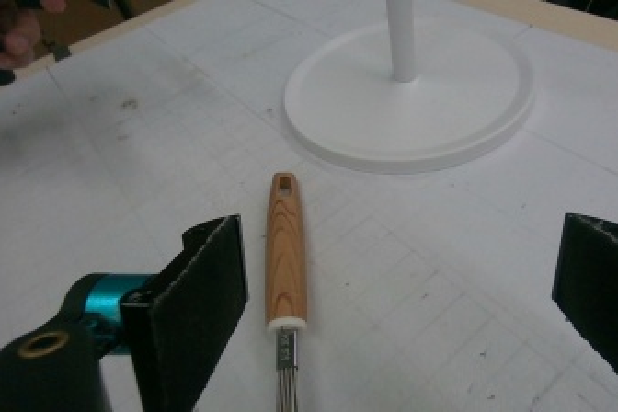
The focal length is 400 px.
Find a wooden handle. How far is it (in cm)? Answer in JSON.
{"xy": [286, 271], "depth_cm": 21.4}
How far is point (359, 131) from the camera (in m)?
0.288
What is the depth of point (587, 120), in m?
0.284
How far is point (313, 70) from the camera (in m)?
0.357
